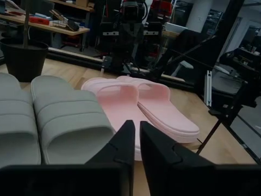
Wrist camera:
[request] depth of the grey slides at 27,114
[reply] 19.8 centimetres
[request] need to line the fingers up with the grey slides at 27,114, which way, left or right?
[reply] Left
